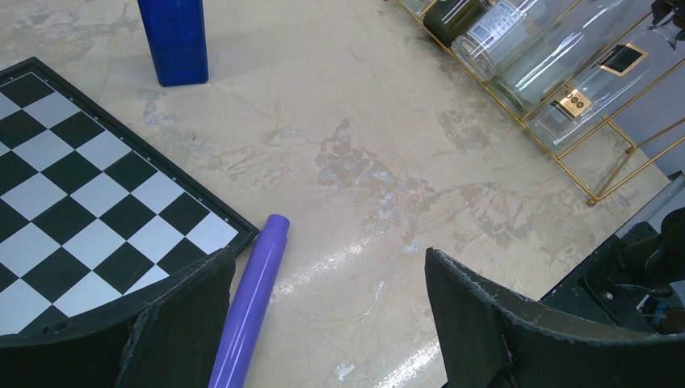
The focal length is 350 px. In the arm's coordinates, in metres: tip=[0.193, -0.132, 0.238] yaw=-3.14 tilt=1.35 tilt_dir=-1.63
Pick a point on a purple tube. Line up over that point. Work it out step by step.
Purple tube: at (250, 306)
Where the gripper would land: (277, 328)
Error right in the picture ~ -0.028 m
Error up in the picture ~ 0.013 m
Picture right, in the arm's axes = (cos(yaw), sin(yaw)) = (cos(-3.14), sin(-3.14)) = (-1.000, -0.002)
Picture up, in the arm's axes = (-sin(yaw), cos(yaw)) = (0.002, -1.000)
Move = error right * picture right + error up * picture up = -0.028 * (-1.000, -0.002) + 0.013 * (0.002, -1.000) = (0.028, -0.013) m
New position = tip + move = (0.193, -0.132) + (0.028, -0.013) = (0.221, -0.145) m
Distance to move = sqrt(0.028**2 + (-0.013)**2) = 0.031 m
Lined up to begin with (within 0.02 m)? 0.031 >= 0.02, so no
